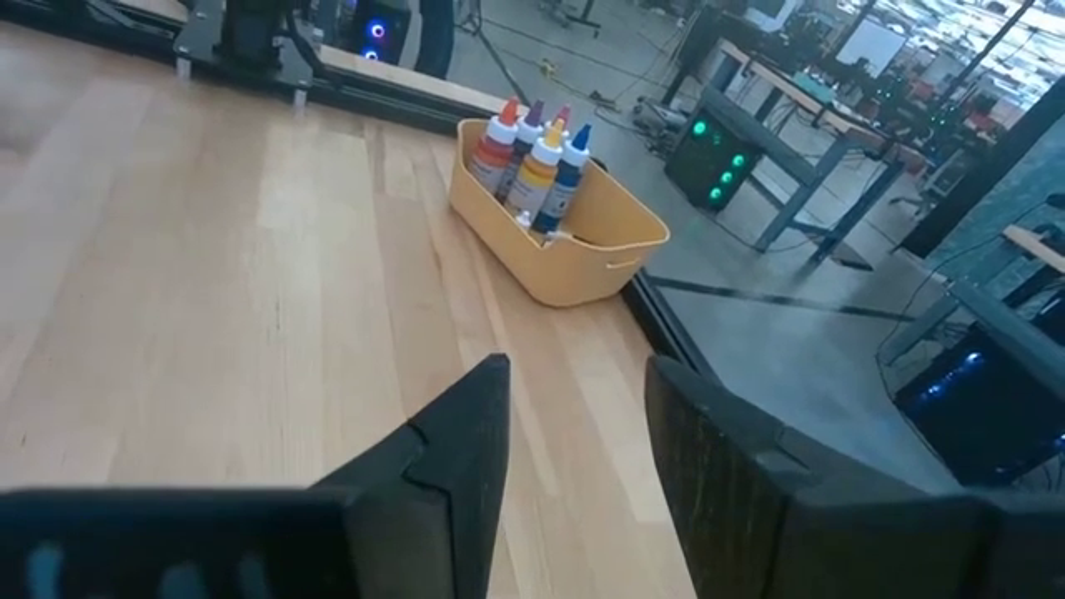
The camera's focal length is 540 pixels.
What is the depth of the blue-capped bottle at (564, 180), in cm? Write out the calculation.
Physical span: about 11.6 cm
Opposite edges: (544, 233), (587, 125)
Span in the image = sqrt((587 - 544)^2 + (233 - 125)^2) = 116 px
Depth = focal length * physical span / span in the image = 540 * 11.6 / 116 = 54.0 cm
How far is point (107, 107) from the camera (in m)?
0.444
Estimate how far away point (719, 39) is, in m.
3.669
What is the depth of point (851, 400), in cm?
236.5
